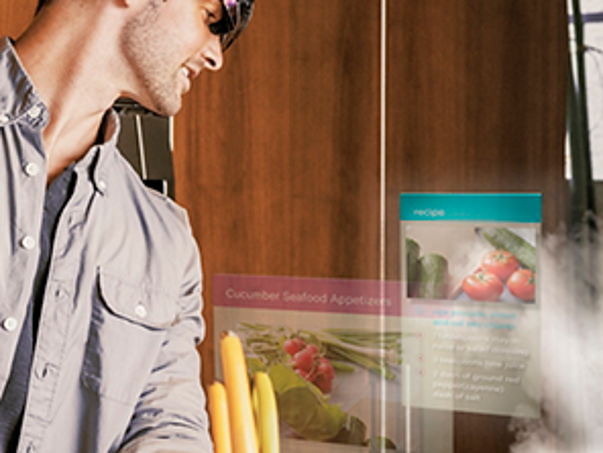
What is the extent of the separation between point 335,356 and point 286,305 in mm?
193

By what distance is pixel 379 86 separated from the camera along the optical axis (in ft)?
11.1

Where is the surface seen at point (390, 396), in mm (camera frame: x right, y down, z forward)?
(201, 387, 3336)

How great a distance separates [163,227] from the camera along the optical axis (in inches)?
62.0

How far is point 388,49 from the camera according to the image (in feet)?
11.1

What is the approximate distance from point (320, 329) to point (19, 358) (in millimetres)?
1887

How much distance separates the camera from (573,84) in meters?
3.71

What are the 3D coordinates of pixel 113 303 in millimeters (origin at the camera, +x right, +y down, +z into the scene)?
(-188, 76, 1451)

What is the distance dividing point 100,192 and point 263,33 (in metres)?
1.73

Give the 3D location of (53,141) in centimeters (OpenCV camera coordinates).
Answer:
(-25, -9, 147)

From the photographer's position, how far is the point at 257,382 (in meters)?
0.59

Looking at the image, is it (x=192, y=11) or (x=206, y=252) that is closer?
(x=192, y=11)

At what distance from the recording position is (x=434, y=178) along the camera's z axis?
3446mm

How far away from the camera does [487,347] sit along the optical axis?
3.37m

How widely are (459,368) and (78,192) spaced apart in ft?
6.68

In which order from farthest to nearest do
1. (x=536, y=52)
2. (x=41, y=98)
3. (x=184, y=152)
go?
(x=536, y=52) > (x=184, y=152) > (x=41, y=98)

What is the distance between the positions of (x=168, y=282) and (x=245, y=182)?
1.58 meters

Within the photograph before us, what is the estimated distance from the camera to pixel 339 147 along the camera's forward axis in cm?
329

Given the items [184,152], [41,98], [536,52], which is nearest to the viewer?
[41,98]

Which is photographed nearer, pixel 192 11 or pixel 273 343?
pixel 192 11

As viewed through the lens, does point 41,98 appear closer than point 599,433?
Yes

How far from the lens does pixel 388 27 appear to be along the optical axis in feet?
11.1

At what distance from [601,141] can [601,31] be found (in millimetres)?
269
